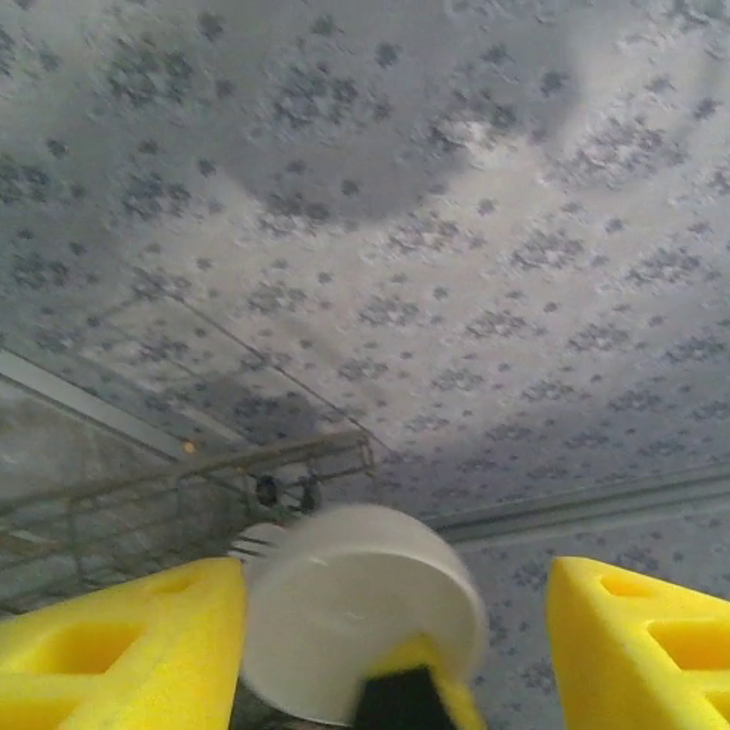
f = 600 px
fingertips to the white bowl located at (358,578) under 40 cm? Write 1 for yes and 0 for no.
1
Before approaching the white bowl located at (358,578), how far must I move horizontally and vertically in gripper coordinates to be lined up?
1.6 cm to the left and 12.6 cm down
